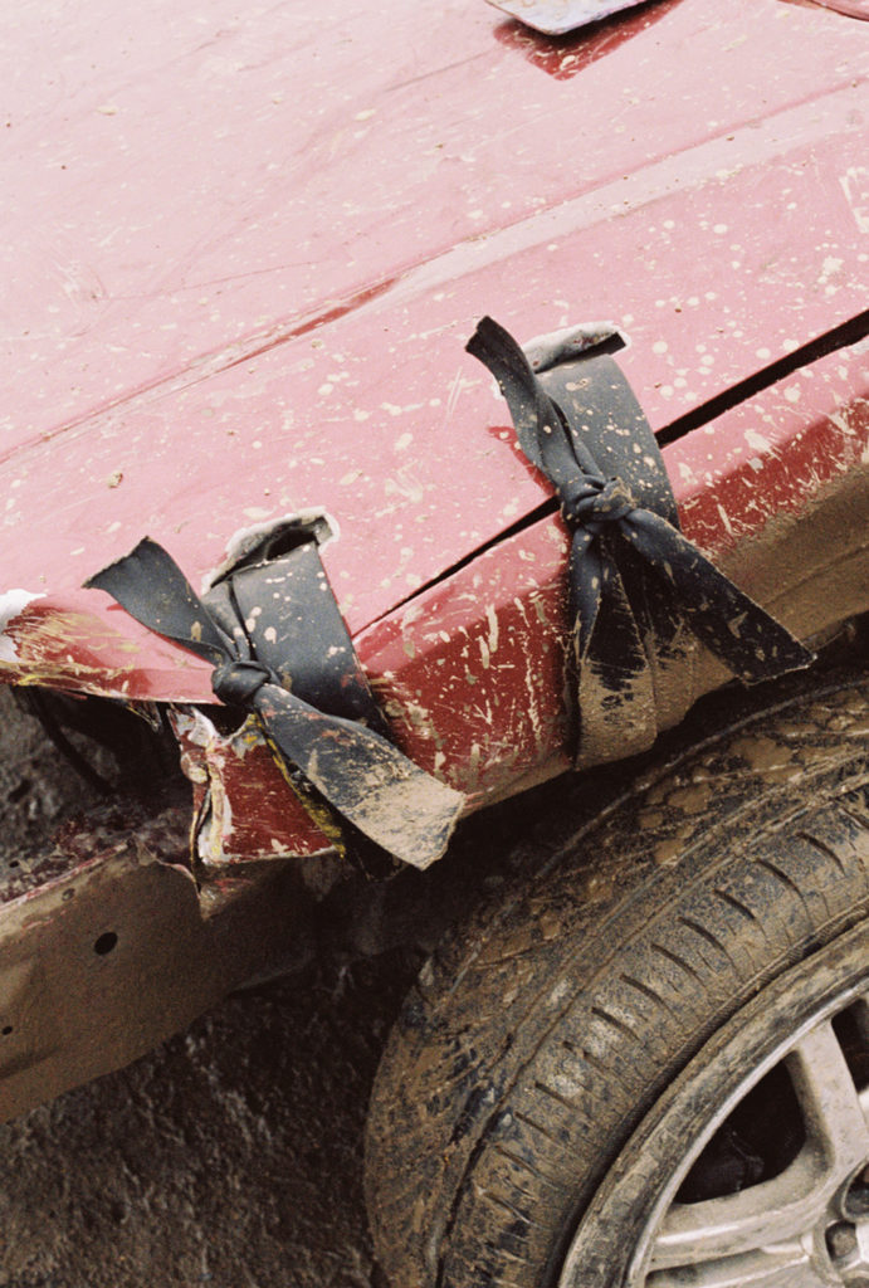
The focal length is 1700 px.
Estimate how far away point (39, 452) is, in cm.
105.1
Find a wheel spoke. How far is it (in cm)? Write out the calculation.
Location: (746, 1220)
Edges: (652, 1255), (826, 1188)
Apparent span = sqrt((826 - 652)^2 + (1255 - 1188)^2) = 186 px
Real span ≈ 12.3 cm
Depth = focal length * real span / apparent span = 1700 * 12.3 / 186 = 112.4 cm
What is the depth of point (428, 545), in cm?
91.3
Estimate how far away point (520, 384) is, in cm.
91.5
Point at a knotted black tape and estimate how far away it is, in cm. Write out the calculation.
Location: (626, 527)
Edges: (491, 318), (746, 682)
Apparent span = sqrt((746 - 491)^2 + (682 - 318)^2) = 444 px
Real span ≈ 23.8 cm
Depth = focal length * real span / apparent span = 1700 * 23.8 / 444 = 91.1 cm
